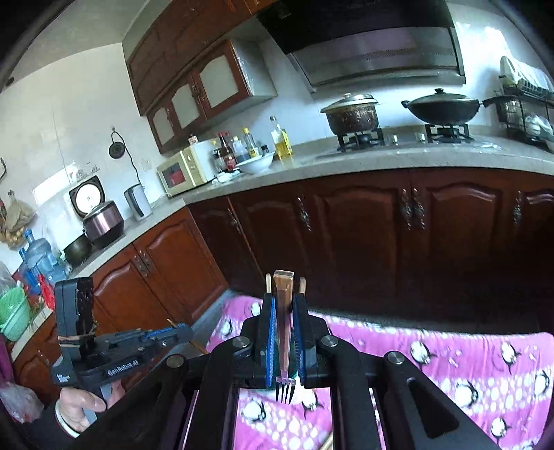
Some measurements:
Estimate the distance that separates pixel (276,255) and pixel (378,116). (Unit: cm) 92.7 cm
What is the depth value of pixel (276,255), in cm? 106.3 cm
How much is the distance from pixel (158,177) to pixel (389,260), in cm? 174.2 cm
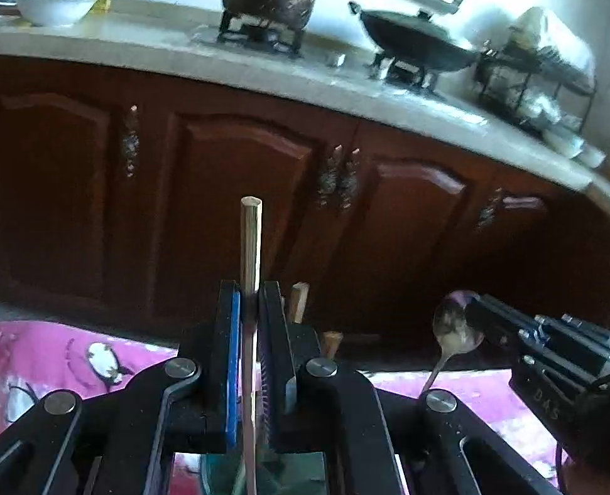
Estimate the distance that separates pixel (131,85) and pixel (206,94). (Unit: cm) 13.6 cm
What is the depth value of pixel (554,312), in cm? 100.5 cm
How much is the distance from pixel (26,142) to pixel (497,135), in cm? 102.3 cm
